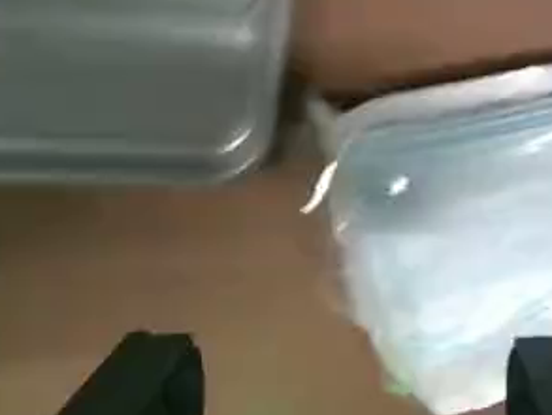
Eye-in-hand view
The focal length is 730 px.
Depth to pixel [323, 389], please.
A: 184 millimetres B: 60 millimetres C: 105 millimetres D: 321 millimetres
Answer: D
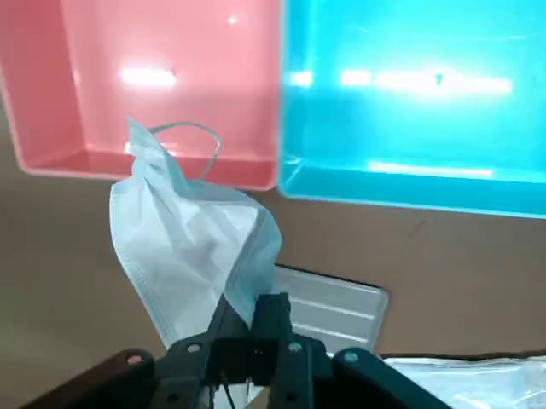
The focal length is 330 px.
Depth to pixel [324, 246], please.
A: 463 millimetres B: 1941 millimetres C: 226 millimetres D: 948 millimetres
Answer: A
